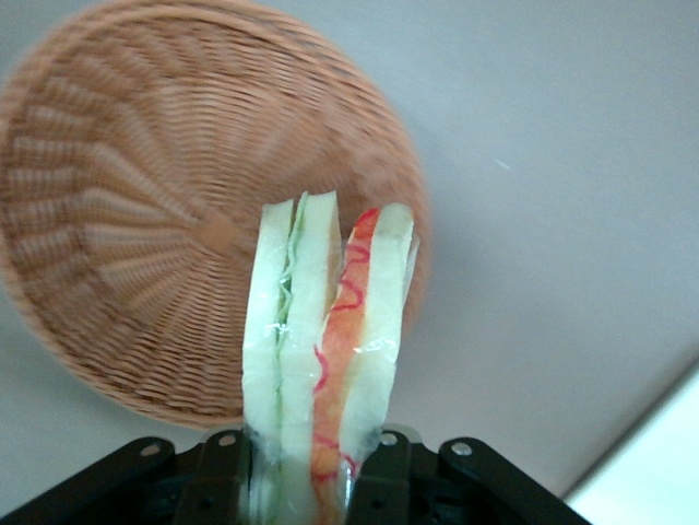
**Question:** what is distance of the surface at (188, 395) to the camera
A) 8 inches
B) 22 inches
C) 13 inches
D) 36 inches
**Answer:** C) 13 inches

**Question:** what is distance of the sandwich seen at (328, 338) to the camera
A) 18 inches
B) 9 inches
C) 5 inches
D) 2 inches
**Answer:** C) 5 inches

**Question:** what is distance of the basket seen at (141, 218) to the camera
A) 12 inches
B) 4 inches
C) 7 inches
**Answer:** A) 12 inches

**Question:** what is distance of the surface at (573, 385) to the camera
A) 7 inches
B) 15 inches
**Answer:** B) 15 inches

**Question:** what is distance of the surface at (161, 398) to the camera
A) 8 inches
B) 4 inches
C) 5 inches
D) 13 inches
**Answer:** D) 13 inches

